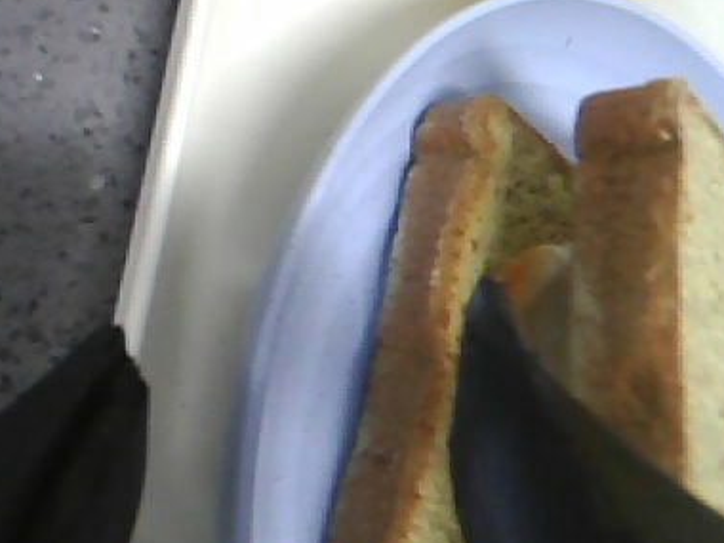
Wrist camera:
How far is point column 534, row 389 from me, looking through this camera? (Unit: cm)
10.4 cm
distance from point column 665, row 347 to point column 530, row 199? (Unit: cm)
5.1 cm
Point column 530, row 199 closer than 9 cm to the lens?
no
Estimate depth: point column 366, row 446. (Unit: cm)
17.5 cm
How much distance lies between point column 534, row 389 and point column 475, row 416, point to point? (Unit: cm)
1.5 cm
distance camera point column 422, row 380
(Unit: cm)
17.3 cm
